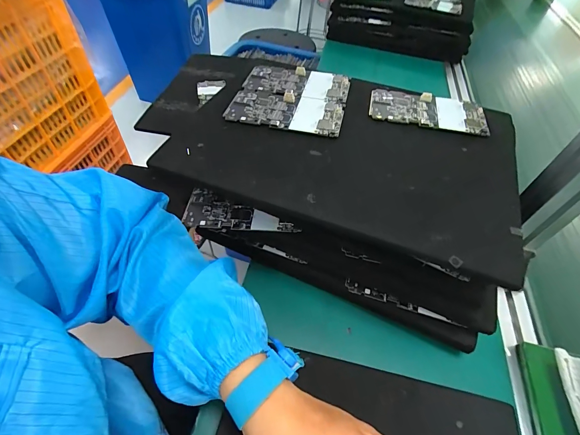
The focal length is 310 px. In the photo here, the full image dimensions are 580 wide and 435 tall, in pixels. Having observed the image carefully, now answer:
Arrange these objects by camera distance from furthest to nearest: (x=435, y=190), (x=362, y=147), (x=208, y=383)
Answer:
(x=362, y=147) > (x=435, y=190) > (x=208, y=383)

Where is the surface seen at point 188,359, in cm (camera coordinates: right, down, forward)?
(-7.5, 10.5, 22.9)

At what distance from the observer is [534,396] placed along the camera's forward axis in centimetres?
30.4

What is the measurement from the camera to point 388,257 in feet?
0.98

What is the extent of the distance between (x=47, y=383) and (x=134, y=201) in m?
0.16

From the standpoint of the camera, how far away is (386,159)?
320 millimetres

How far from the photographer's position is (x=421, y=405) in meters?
0.27

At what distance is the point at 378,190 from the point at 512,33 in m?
1.66

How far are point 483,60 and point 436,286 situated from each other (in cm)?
171.5

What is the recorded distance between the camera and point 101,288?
25.6cm

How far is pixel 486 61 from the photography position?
154.3 centimetres

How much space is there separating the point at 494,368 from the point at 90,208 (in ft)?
1.39

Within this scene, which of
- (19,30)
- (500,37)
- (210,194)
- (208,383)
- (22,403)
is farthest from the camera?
(500,37)

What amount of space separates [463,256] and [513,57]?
6.125ft

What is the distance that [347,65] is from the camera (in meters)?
0.67

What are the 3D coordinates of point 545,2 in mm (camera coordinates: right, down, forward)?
(1075, -903, 1302)

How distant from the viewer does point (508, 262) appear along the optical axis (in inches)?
9.39

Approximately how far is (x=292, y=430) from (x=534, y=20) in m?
1.86

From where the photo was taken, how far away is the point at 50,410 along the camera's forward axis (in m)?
0.17

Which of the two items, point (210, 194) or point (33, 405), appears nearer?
point (33, 405)

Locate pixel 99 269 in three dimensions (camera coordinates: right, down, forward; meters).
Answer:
(-0.153, 0.042, 0.250)

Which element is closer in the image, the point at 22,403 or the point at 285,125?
the point at 22,403

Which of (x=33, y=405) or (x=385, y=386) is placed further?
(x=385, y=386)
